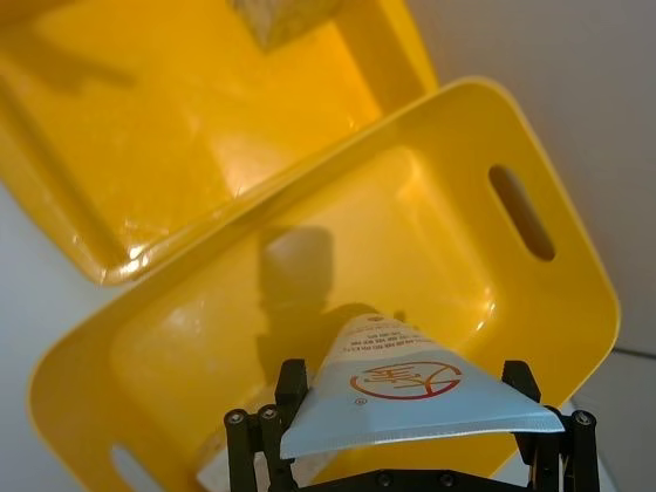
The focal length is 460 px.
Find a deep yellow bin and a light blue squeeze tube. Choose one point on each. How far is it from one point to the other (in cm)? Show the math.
Deep yellow bin: at (412, 225), depth ~ 38.0 cm
Light blue squeeze tube: at (389, 385), depth ~ 15.6 cm
Gap in the image plane ~ 8.5 cm
Depth gap = 38.0 - 15.6 = 22.4 cm
Distance = sqrt(gap in the image plane**2 + depth gap**2) = sqrt(8.5**2 + 22.4**2) = 24.0 cm
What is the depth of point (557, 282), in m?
0.34
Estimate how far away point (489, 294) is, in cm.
40.6
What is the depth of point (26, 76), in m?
0.29
